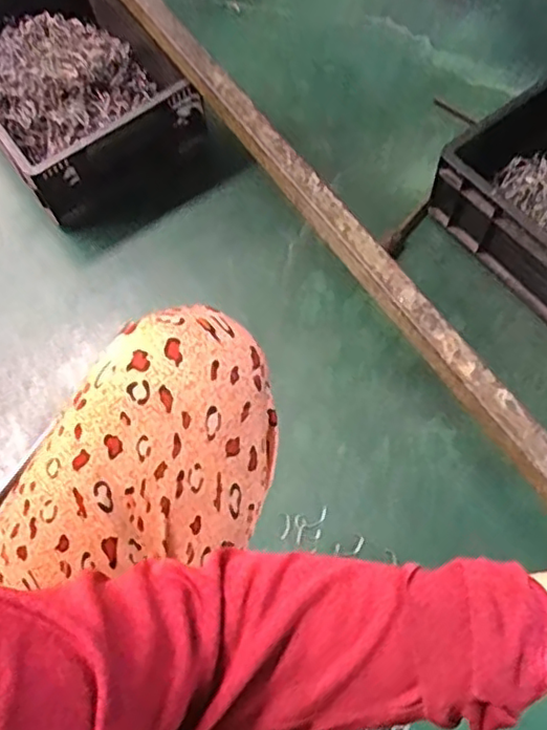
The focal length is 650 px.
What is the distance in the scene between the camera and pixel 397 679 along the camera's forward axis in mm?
287

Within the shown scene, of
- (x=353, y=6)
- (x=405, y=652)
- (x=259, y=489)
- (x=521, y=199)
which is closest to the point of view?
(x=405, y=652)

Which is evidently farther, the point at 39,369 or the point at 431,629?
the point at 39,369

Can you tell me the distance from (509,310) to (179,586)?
649 mm

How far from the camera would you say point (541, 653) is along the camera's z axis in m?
0.283

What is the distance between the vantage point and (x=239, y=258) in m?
0.856

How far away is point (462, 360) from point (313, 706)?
38.2cm

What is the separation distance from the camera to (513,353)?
79.4 centimetres

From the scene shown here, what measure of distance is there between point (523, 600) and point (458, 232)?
0.647m

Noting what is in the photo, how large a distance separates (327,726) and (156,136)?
737mm

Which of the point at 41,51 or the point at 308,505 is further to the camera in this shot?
the point at 41,51

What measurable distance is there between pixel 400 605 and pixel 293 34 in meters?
0.968

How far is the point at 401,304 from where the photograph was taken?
62.6cm

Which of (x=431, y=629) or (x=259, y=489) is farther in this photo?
(x=259, y=489)

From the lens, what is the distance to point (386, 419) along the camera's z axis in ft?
2.449

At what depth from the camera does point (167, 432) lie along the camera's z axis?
0.333 m

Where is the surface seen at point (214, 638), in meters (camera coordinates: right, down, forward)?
(-0.026, 0.119, 0.281)

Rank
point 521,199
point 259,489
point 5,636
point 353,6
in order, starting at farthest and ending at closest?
point 353,6 > point 521,199 > point 259,489 > point 5,636

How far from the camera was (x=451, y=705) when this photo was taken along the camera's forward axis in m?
0.287

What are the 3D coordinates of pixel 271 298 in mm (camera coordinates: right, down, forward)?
(-2, -85, 828)

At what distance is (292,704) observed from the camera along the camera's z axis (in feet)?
0.933

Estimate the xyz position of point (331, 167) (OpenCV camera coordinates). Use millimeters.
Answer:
(80, -275, 909)

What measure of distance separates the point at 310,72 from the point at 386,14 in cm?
19.3
